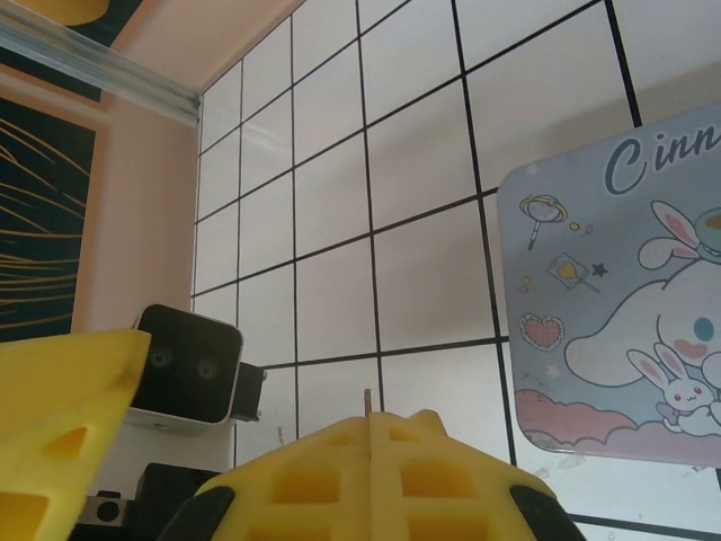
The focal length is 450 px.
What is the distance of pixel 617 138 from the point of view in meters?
0.183

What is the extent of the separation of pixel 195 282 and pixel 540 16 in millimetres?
465

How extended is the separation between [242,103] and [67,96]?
0.799ft

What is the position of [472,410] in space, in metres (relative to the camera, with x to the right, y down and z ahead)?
(0.073, 0.088, 0.289)

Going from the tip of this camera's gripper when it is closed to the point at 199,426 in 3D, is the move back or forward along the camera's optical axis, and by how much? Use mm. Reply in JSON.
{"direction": "forward", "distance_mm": 68}

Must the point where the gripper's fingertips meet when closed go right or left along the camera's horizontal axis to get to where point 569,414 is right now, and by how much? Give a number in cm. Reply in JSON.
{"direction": "right", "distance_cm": 8.3}

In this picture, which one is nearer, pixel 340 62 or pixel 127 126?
pixel 340 62

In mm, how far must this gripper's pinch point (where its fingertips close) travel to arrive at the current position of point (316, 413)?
306

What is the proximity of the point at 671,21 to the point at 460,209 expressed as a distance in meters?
0.156

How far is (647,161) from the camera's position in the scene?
0.574 ft

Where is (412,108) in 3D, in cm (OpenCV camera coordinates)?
(4.3, -13.6, 36.4)

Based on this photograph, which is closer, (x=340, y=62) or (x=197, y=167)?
(x=340, y=62)

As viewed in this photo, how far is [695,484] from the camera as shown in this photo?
8.18 inches

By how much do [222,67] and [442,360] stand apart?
1.724 feet

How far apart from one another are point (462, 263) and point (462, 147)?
0.087 metres

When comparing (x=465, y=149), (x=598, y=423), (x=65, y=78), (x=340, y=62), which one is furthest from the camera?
(x=65, y=78)

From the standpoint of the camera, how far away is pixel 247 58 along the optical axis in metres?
0.569

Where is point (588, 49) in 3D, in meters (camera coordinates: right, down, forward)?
(0.142, -0.140, 0.273)

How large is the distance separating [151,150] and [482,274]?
22.00 inches

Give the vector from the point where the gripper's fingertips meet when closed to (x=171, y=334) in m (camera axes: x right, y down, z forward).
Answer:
(-0.070, -0.013, 0.066)

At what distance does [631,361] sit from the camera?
0.169 meters

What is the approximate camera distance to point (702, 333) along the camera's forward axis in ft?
0.511

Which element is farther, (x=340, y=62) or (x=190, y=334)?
(x=340, y=62)

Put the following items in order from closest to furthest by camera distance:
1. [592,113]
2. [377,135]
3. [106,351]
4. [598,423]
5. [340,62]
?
[106,351] < [598,423] < [592,113] < [377,135] < [340,62]

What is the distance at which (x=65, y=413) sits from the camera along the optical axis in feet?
0.217

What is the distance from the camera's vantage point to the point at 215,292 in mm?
530

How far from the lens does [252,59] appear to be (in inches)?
21.93
